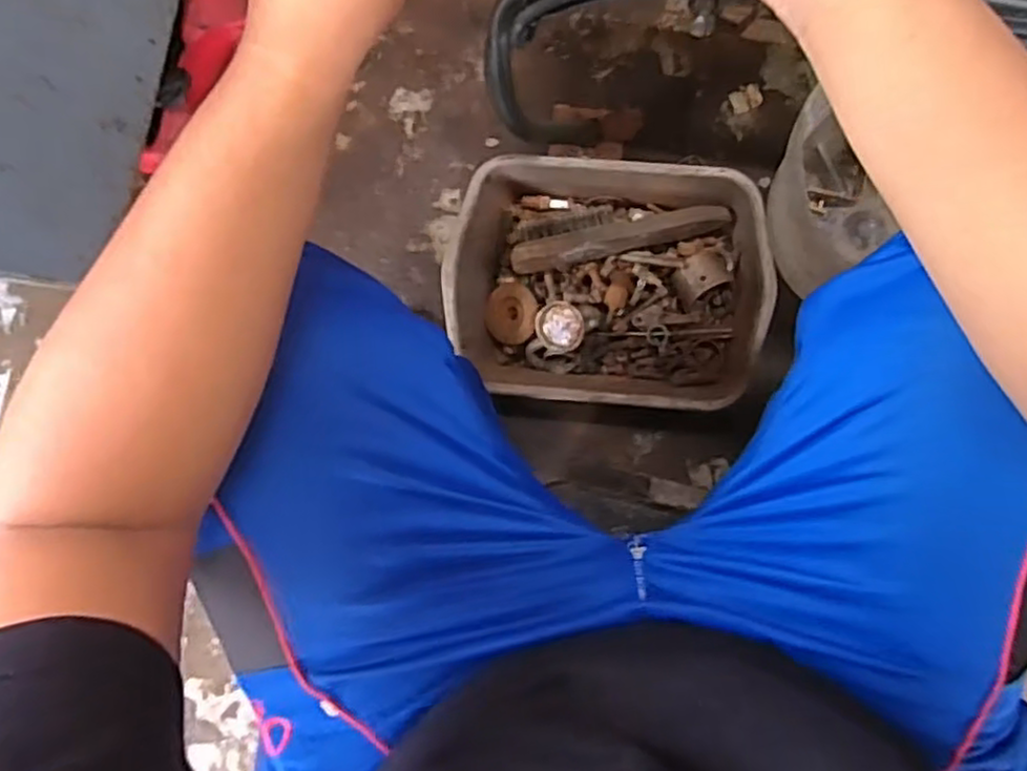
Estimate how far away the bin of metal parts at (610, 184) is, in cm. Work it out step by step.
Endpoints: (439, 282), (778, 282)
Actual size: about 38.8 cm
Apparent size = 778 - 439 = 339 px
Focal length: about 730 px
Depth = focal length * actual size / apparent size = 730 * 38.8 / 339 = 83.6 cm
